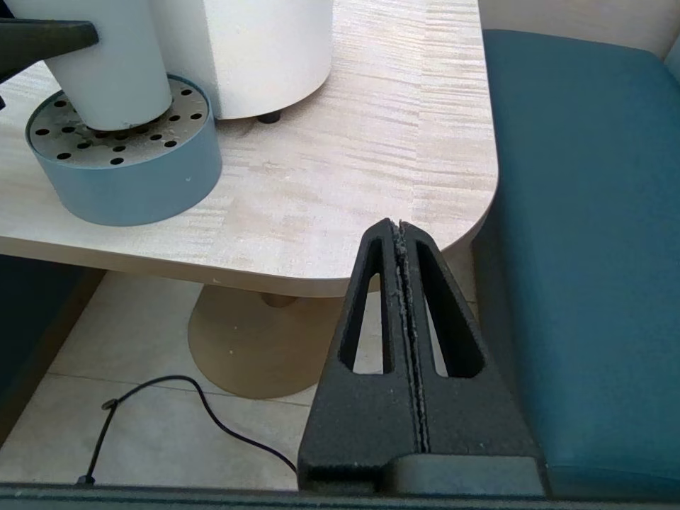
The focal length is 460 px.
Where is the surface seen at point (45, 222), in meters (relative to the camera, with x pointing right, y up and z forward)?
(-0.202, 0.023, 0.317)

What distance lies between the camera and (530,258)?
28.39 inches

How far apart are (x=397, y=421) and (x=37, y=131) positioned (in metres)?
0.332

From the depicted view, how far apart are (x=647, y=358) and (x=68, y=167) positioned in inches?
27.22

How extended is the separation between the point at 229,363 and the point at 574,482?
71.1 cm

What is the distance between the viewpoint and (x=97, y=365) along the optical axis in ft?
3.371

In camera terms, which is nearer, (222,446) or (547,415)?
(547,415)

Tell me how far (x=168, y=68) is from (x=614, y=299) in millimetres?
657

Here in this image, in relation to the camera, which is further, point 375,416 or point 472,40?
point 472,40

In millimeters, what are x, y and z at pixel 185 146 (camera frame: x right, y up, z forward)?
(-101, 71, 303)

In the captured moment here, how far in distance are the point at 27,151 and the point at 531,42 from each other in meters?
1.245

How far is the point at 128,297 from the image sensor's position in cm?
115.1

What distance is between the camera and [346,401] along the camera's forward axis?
7.7 cm

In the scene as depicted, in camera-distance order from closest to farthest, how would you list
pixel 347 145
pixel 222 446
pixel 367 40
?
pixel 347 145 → pixel 367 40 → pixel 222 446

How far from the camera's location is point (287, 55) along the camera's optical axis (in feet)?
1.191

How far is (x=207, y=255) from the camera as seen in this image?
0.302 m

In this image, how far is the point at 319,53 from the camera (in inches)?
15.58

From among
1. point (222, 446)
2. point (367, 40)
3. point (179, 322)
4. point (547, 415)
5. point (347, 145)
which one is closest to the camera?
point (347, 145)

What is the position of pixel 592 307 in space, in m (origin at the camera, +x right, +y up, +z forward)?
(0.369, -0.077, 0.652)

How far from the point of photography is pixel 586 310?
64.8 cm

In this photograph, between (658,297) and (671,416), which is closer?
(671,416)

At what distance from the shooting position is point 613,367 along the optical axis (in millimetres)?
590

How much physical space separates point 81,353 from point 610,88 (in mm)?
1386
